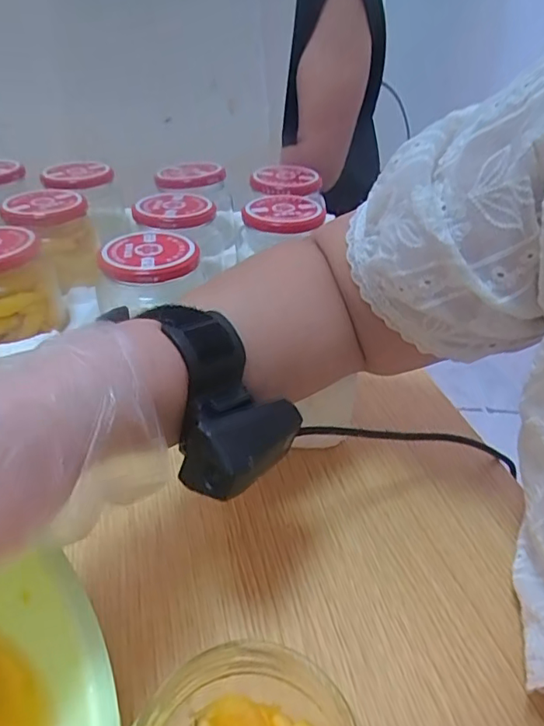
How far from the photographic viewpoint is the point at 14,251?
0.387 meters

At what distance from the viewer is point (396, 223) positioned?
28.6 cm

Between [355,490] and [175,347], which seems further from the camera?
[355,490]

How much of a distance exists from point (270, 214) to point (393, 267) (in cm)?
19.1

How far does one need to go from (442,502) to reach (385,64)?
30.28 inches

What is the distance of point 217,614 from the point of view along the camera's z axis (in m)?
0.305

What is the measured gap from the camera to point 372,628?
305 millimetres

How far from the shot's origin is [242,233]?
51.3 cm

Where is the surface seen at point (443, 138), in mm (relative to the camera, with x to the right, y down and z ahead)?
(92, -120, 290)

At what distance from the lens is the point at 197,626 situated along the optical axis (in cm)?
29.9

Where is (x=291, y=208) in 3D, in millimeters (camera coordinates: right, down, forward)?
(17, -131, 460)

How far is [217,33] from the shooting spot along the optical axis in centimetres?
58.0

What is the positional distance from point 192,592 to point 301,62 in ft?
2.366

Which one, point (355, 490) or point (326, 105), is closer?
point (355, 490)

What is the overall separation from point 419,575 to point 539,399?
13.7 cm

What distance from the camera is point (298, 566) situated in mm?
332

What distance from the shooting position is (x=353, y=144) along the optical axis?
0.891m

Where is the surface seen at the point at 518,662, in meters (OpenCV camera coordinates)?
(0.133, 0.161, 0.291)

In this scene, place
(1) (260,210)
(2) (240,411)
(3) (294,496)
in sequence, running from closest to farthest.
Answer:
(2) (240,411) → (3) (294,496) → (1) (260,210)

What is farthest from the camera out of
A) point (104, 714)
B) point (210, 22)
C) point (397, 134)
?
point (397, 134)

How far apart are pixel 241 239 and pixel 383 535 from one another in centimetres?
29.9

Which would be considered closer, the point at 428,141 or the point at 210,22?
the point at 428,141

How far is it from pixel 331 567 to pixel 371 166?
77.7 cm
